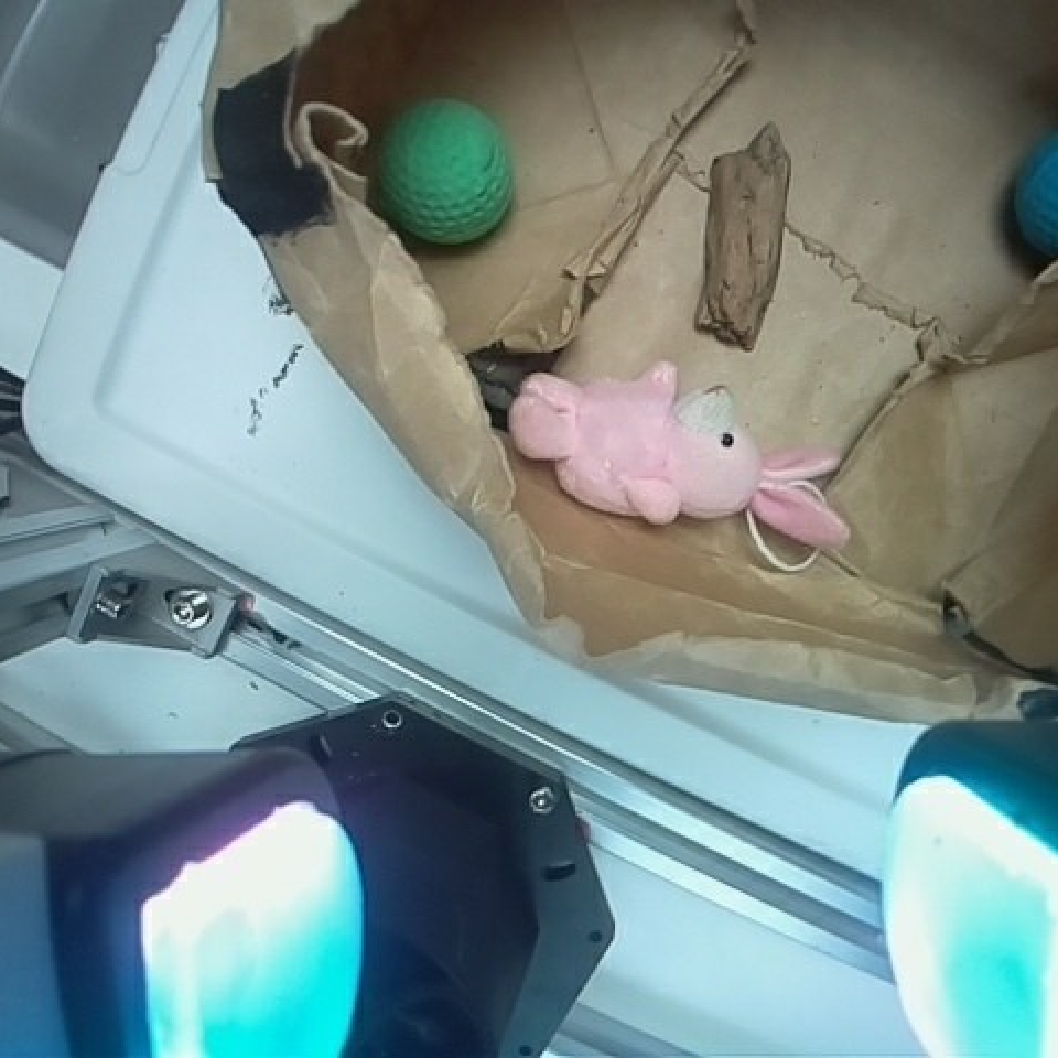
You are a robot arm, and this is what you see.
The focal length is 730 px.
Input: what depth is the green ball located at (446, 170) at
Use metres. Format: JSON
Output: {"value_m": 0.197}
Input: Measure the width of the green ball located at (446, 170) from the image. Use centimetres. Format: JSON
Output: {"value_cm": 3.8}
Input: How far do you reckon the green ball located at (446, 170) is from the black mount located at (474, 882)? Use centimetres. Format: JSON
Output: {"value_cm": 21.1}
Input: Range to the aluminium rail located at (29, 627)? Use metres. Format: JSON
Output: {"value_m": 0.206}
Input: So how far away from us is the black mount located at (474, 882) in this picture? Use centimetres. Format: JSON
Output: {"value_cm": 22.5}
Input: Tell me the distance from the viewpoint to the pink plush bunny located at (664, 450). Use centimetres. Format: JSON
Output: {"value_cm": 21.4}
